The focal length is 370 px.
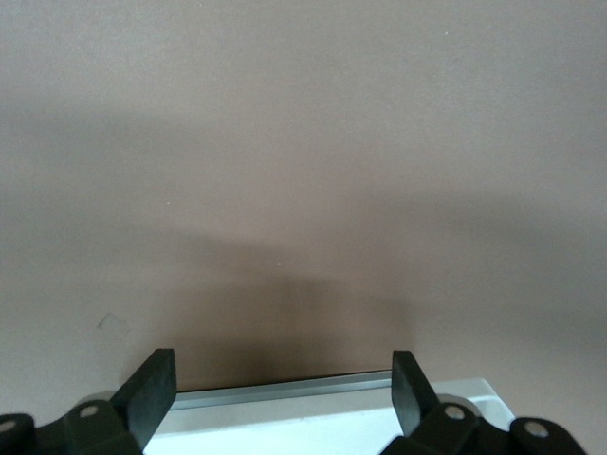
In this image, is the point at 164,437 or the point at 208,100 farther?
the point at 164,437

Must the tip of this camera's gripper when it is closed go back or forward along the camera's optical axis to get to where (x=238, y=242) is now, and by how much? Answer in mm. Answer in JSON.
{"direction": "forward", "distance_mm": 124}

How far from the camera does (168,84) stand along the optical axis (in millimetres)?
250

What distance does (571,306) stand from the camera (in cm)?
31.6

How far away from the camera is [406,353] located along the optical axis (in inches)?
5.74

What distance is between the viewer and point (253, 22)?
0.240m

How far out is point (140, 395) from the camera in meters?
0.119

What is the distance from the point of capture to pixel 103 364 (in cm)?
32.1

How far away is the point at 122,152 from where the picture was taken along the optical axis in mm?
264

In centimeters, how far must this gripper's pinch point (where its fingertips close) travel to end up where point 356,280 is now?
14.8

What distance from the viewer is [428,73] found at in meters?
0.252

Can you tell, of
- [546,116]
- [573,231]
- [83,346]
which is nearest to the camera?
[546,116]

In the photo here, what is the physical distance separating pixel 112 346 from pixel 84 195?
0.437 feet

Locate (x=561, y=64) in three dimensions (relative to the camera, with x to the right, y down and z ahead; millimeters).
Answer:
(176, -116, 253)

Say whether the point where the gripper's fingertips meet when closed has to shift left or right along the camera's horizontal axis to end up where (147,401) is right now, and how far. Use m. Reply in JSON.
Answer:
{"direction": "left", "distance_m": 0.044}

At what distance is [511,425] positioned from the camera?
10.0 centimetres

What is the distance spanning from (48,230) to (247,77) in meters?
0.192

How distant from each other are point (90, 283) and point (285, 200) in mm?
173

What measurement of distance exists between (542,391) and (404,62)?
0.325m

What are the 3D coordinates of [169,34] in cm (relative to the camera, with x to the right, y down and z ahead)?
(-9.1, -13.0, 24.1)

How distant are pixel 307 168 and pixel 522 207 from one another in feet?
0.559

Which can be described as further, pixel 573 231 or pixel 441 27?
pixel 573 231

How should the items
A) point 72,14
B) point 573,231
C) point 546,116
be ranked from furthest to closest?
point 573,231 > point 546,116 > point 72,14

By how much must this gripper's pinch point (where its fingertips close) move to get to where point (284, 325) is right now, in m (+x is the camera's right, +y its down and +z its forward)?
(-0.009, 0.018, 0.149)

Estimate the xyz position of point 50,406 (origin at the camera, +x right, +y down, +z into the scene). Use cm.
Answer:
(-23.4, 16.0, 33.3)

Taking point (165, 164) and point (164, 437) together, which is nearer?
point (165, 164)

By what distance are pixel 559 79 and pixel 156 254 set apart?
32.2 cm
